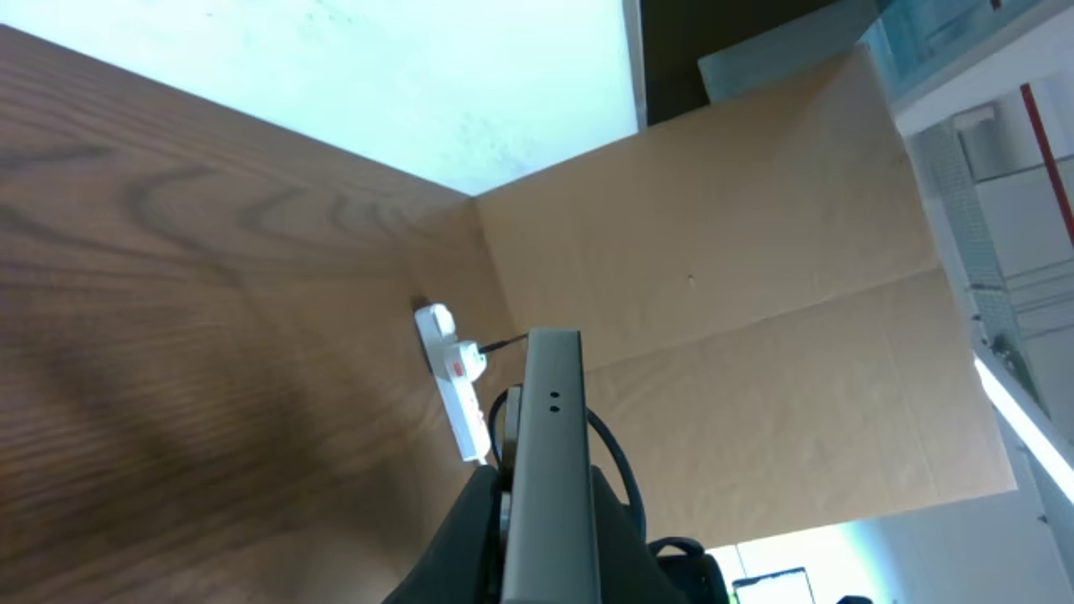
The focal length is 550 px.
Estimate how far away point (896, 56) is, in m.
2.884
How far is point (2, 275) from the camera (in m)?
0.269
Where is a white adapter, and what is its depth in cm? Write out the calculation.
Location: (457, 359)
Opposite edges: (438, 304), (488, 448)
Span in pixels = sqrt((488 - 438)^2 + (448 - 304)^2) = 152 px
True span ≈ 20.5 cm
Depth = focal length * true span / span in pixels = 550 * 20.5 / 152 = 74.2 cm
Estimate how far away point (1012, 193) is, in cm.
271.0
